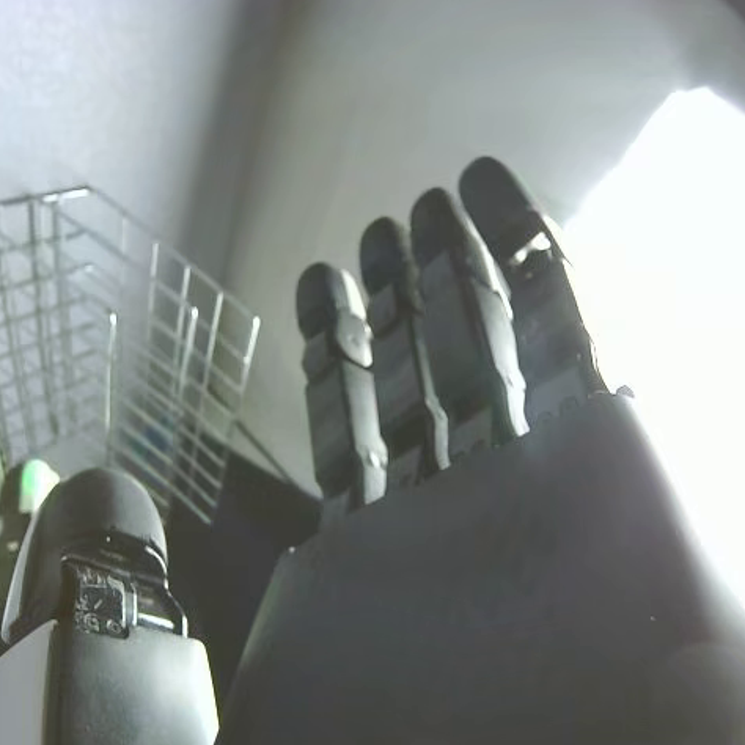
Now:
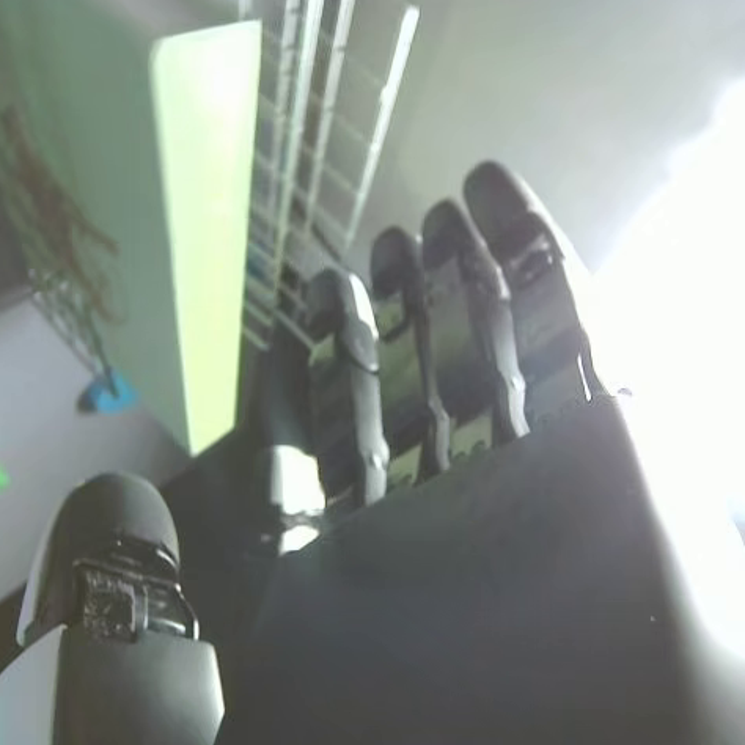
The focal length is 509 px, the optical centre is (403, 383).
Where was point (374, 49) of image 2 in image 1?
[264, 280]
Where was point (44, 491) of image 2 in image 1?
out of view
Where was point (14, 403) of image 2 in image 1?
out of view
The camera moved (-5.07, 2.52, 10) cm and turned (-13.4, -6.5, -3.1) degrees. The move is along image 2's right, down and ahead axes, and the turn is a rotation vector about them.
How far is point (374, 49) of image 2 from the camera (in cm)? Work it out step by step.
In image 1: (264, 280)
Lens distortion: small
Without the rotation = (264, 280) rotated by (13.4, 6.5, 3.1) degrees = (325, 145)
Parallax in y = 145 - 49 = 96 px
Pixels from centre = 145 - 383 = -238 px
Depth = (focal length * move down - pixels from centre * move ahead) / parallax = (509 * 2.52 - (-238) * 10) / 96 = (1282.68 - (-2380)) / 96 = 3662.68 / 96 = 38.2 cm
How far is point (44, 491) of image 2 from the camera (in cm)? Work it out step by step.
In image 1: out of view, so can't triangulate
Depth ~ 55.2 cm
